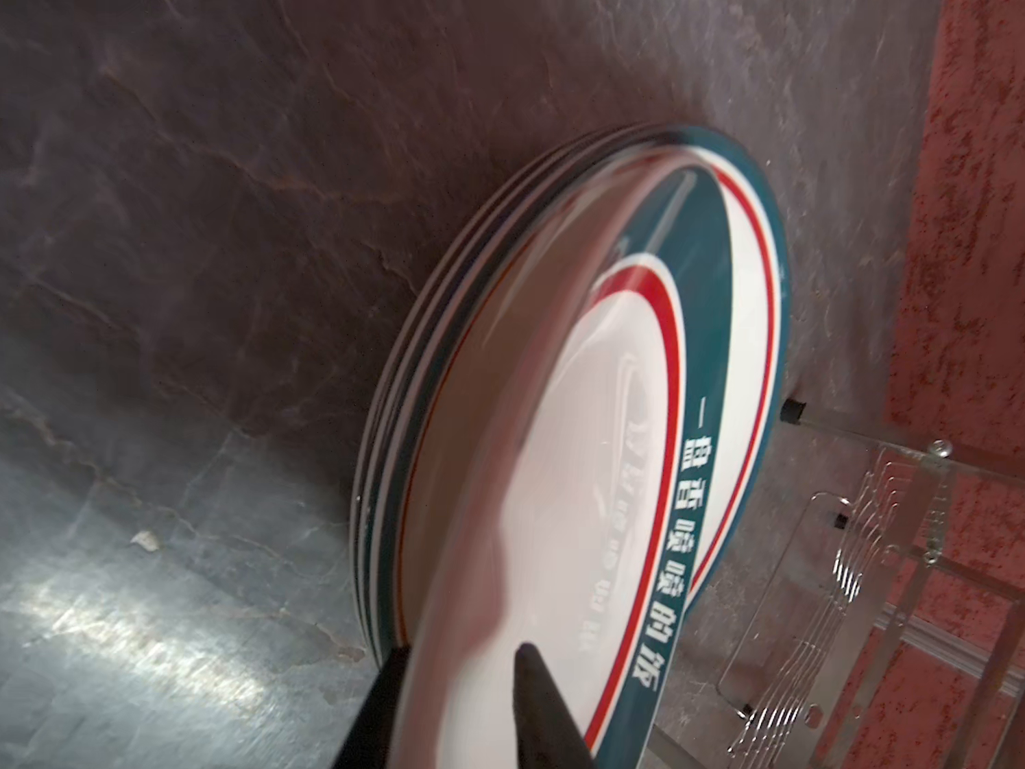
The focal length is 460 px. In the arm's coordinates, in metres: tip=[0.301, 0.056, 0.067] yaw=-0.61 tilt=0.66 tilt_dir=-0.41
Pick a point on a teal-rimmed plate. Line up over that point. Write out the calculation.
Teal-rimmed plate: pixel (730, 321)
Where the gripper would land: (352, 537)
Gap right in the image ~ 0.138 m
Gap up in the image ~ 0.050 m
Image right, in the arm's axes = (cos(yaw), sin(yaw)) = (cos(-0.61), sin(-0.61)) = (0.820, -0.573)
Image up, in the arm's axes = (-sin(yaw), cos(yaw)) = (0.573, 0.820)
Move = gap right * image right + gap up * image up = 0.138 * (0.820, -0.573) + 0.050 * (0.573, 0.820) = (0.142, -0.038) m
Goal = tip + move = (0.301, 0.056) + (0.142, -0.038) = (0.443, 0.018) m
Distance to move = sqrt(0.142**2 + (-0.038)**2) = 0.147 m
Lined up before moving (within 0.02 m)? 0.147 >= 0.02, so no
